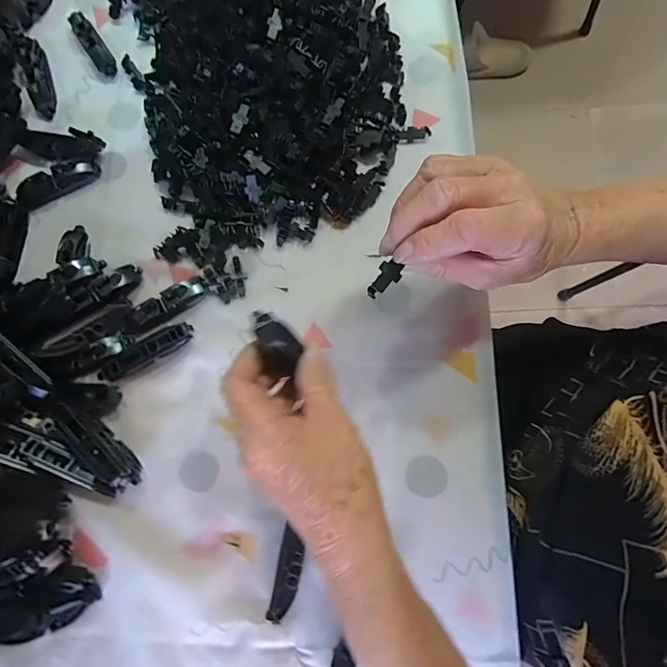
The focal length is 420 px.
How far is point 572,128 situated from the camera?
3.361ft

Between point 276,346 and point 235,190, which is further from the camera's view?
point 235,190

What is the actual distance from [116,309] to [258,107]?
0.209 meters

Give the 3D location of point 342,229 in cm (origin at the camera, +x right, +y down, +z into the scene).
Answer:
(0.8, -9.2, 37.1)

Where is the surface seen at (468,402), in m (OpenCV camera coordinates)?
(0.110, 0.056, 0.344)

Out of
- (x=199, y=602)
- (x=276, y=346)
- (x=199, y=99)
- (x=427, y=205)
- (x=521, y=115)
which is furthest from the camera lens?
(x=521, y=115)

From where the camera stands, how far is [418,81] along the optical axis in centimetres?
38.7

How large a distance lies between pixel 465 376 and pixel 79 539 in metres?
0.332

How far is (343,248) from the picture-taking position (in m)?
0.367

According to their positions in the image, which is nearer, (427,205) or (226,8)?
(427,205)

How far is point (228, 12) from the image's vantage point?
1.228 feet

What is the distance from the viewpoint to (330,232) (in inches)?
14.61

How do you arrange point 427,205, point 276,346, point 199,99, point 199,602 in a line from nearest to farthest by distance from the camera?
point 427,205 < point 276,346 < point 199,602 < point 199,99

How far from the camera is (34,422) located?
1.075 feet

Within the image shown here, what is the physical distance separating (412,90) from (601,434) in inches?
13.04

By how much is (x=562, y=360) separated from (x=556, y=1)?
106.1 cm

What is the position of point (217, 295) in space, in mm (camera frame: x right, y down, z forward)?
(-100, -32, 361)

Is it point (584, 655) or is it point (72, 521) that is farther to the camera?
point (72, 521)

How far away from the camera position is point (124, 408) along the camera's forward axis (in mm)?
351

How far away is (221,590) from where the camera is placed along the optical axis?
0.319m

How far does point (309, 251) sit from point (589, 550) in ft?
1.009

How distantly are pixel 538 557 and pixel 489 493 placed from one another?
0.199ft

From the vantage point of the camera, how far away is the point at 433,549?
0.317 meters
